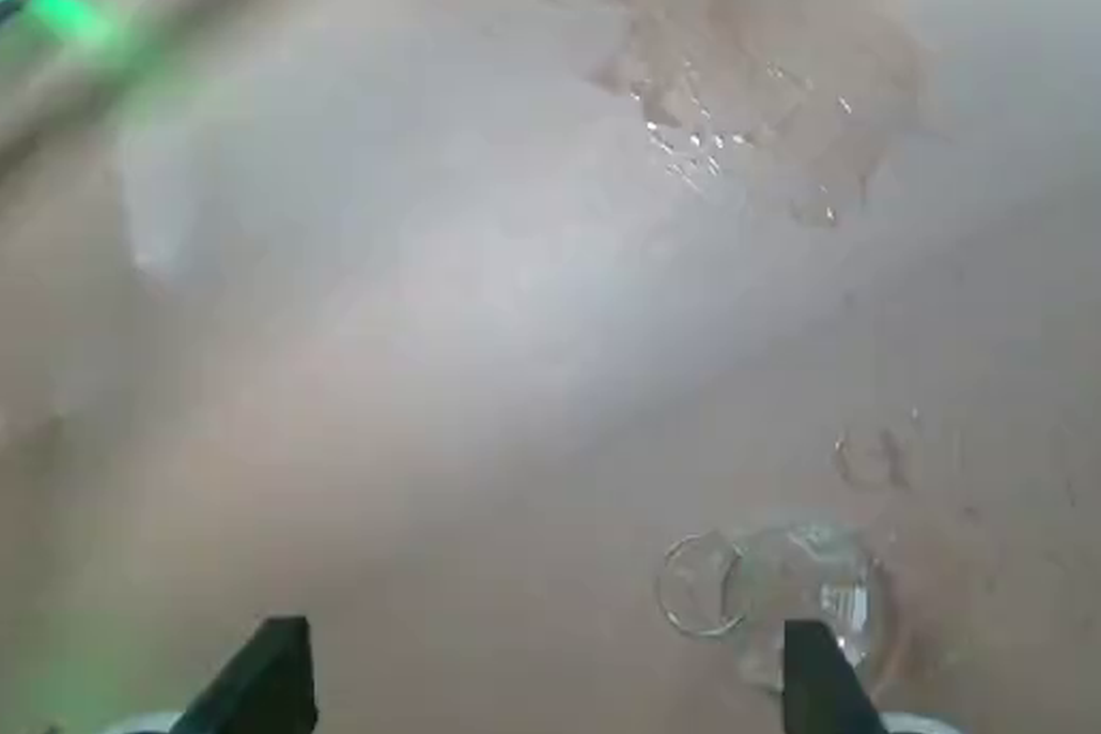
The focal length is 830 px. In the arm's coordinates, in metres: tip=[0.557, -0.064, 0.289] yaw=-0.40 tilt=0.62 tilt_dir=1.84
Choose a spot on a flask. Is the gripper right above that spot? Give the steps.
Flask: pixel (787, 593)
Going straight down, the gripper lands at: (826, 638)
Gap right in the image ~ -0.017 m
Gap up in the image ~ 0.022 m
Image right, in the arm's axes = (cos(yaw), sin(yaw)) = (cos(-0.40), sin(-0.40)) = (0.921, -0.389)
Image up, in the arm's axes = (-sin(yaw), cos(yaw)) = (0.389, 0.921)
Move = gap right * image right + gap up * image up = -0.017 * (0.921, -0.389) + 0.022 * (0.389, 0.921) = (-0.007, 0.027) m
Goal = tip + move = (0.557, -0.064) + (-0.007, 0.027) = (0.550, -0.037) m
Distance to move = sqrt((-0.007)**2 + 0.027**2) = 0.028 m
Lined up (within 0.02 m)? 0.028 >= 0.02, so no
